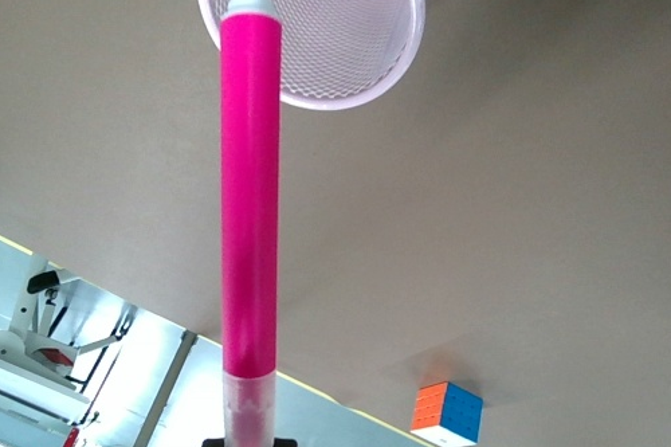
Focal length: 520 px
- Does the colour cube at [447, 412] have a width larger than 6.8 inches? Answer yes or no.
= No.
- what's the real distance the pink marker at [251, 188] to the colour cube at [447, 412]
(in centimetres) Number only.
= 58.8
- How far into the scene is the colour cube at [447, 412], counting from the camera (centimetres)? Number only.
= 63.3
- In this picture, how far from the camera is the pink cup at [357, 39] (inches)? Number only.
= 9.6
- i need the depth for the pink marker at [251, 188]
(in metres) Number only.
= 0.119
